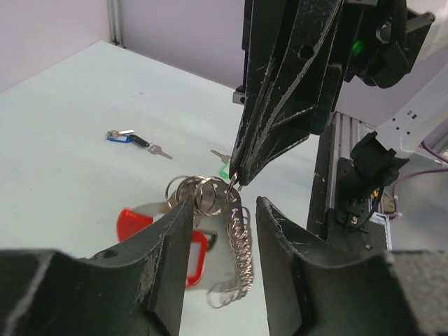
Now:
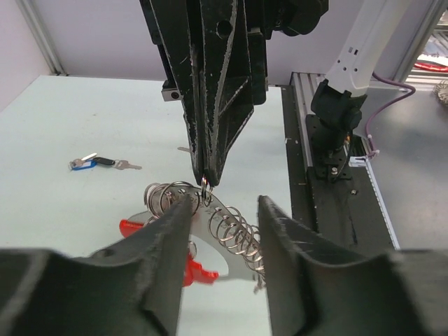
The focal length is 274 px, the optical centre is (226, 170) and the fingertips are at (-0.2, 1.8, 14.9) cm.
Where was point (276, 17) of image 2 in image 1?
[364, 65]
